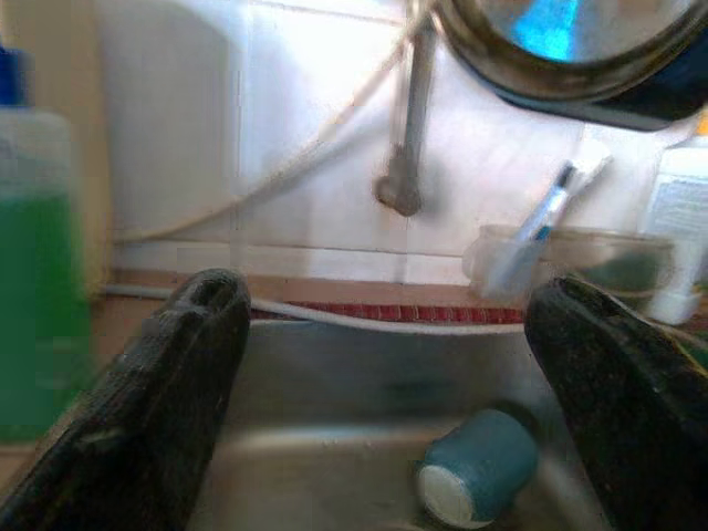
Give the depth of the tiled wall near 310,123 relative to the camera.
Options: 0.89m | 0.44m | 0.22m
Answer: 0.44m
Which lies at the greater depth: the teal cup near 477,464 or the surface at 618,228?
Options: the teal cup near 477,464 | the surface at 618,228
Answer: the surface at 618,228
Could you work out the distance between the tiled wall near 310,123 and the teal cup near 477,464?
Options: 0.07m | 0.35m | 0.16m
Answer: 0.35m
Where along the depth axis is the surface at 622,108, counting from the camera?
Options: 0.46m | 0.28m
Answer: 0.46m
Estimate the true distance between the surface at 373,230 and the surface at 267,71.
Options: 1.04m | 0.34m | 0.19m | 0.59m
Answer: 0.19m
Find the depth of the surface at 437,72.
Options: 0.44m | 0.27m
Answer: 0.44m
camera to the surface at 592,170 distance pls
Options: 0.43m | 0.27m
Answer: 0.43m
